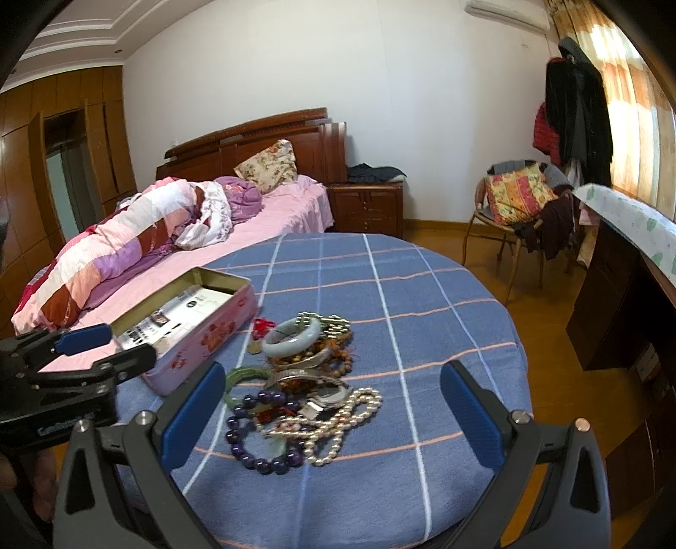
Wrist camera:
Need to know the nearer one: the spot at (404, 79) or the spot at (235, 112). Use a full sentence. In the depth comparison of the spot at (404, 79) and the spot at (235, 112), the closer one is the spot at (404, 79).
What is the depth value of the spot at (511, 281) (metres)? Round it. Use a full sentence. The estimated depth of the spot at (511, 281) from the camera is 1.1 m.
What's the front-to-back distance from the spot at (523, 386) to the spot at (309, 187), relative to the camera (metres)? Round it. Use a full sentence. The depth gap between the spot at (523, 386) and the farther spot at (309, 187) is 1.6 m.
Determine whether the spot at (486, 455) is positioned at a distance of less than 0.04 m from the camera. no
